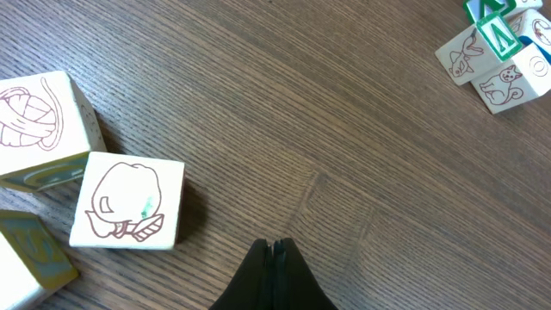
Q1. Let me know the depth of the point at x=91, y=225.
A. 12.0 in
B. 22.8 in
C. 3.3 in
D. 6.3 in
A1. C. 3.3 in

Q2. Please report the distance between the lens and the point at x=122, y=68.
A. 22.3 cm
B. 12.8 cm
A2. B. 12.8 cm

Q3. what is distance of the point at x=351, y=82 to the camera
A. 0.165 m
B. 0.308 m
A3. A. 0.165 m

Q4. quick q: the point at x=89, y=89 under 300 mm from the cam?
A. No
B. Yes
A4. B. Yes

